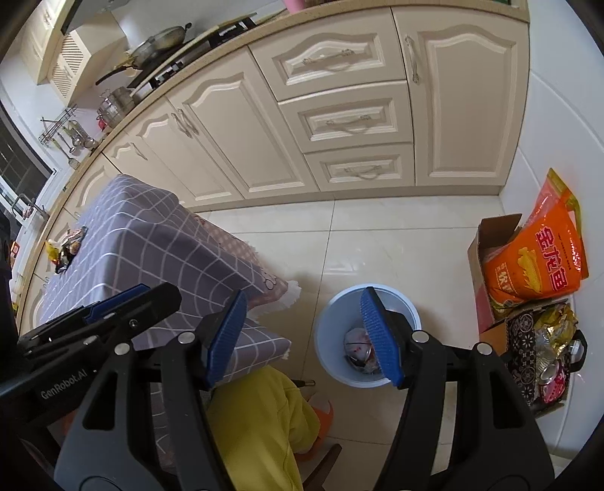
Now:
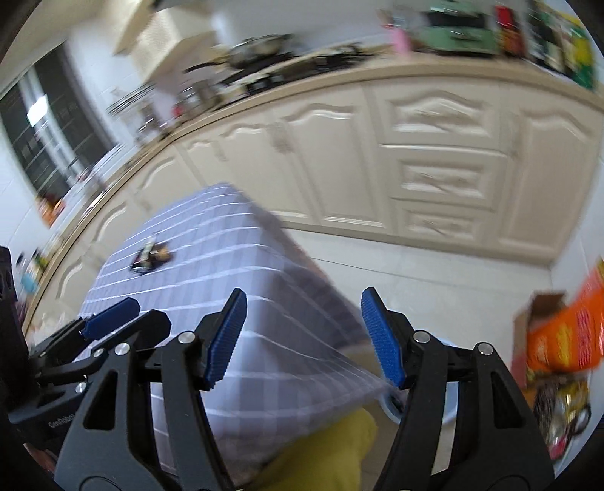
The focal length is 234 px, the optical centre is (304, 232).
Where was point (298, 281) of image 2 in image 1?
[156, 235]
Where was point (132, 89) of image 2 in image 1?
[58, 114]
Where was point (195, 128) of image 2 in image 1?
[114, 135]
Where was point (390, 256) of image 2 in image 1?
[320, 213]
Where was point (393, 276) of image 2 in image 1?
[327, 232]
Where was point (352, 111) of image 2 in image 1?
[241, 78]
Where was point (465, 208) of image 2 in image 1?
[382, 147]
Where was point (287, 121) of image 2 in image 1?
[189, 105]
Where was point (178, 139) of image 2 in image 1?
[104, 150]
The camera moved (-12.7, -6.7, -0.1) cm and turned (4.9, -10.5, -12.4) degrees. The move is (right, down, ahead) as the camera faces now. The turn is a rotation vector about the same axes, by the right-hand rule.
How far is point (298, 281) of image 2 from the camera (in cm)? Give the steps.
Match in image 1: (156, 235)
Lens distortion: too large to triangulate
Depth ≈ 27.7 cm
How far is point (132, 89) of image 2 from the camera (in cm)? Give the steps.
Match in image 1: (58, 114)
Lens distortion: too large to triangulate
Depth ≈ 124.8 cm
